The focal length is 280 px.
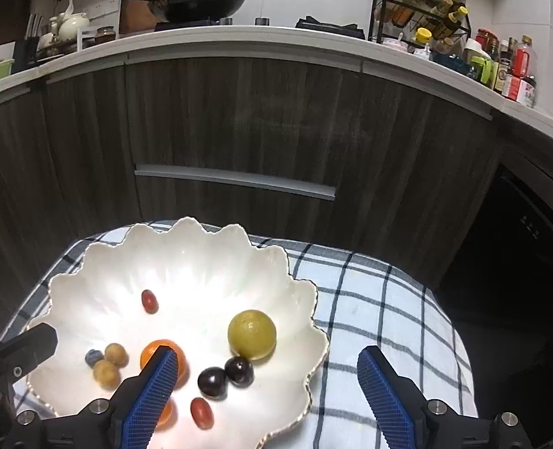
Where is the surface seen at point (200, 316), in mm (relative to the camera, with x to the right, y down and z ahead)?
(-85, 101, 293)

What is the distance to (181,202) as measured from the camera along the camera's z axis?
0.808 m

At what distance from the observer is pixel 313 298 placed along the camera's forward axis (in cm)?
25.6

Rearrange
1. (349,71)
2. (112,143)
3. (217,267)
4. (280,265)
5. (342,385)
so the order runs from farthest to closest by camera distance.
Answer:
(112,143), (349,71), (217,267), (280,265), (342,385)

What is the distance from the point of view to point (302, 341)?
23.7 centimetres

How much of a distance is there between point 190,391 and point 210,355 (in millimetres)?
44

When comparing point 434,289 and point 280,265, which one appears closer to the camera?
point 280,265

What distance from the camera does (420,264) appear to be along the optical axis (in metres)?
0.798

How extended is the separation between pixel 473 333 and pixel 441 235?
11.77 inches

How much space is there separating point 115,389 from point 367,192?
68.4cm

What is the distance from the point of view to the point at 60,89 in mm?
617

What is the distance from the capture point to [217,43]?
54.9 centimetres

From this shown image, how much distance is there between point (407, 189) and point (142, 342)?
0.680 m

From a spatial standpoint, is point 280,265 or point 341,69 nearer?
point 280,265

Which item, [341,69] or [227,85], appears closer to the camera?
[341,69]

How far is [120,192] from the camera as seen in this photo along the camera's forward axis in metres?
0.815

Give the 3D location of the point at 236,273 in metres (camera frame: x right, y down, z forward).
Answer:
(-0.046, 0.056, 0.322)

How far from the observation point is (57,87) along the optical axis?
611 millimetres

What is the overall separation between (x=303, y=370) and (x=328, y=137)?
0.559 meters

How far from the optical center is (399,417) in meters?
0.063

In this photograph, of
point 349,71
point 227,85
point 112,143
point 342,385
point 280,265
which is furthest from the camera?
point 112,143

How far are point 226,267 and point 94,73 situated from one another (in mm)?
724

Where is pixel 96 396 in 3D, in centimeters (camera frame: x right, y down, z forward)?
(-17.0, 15.3, 18.6)
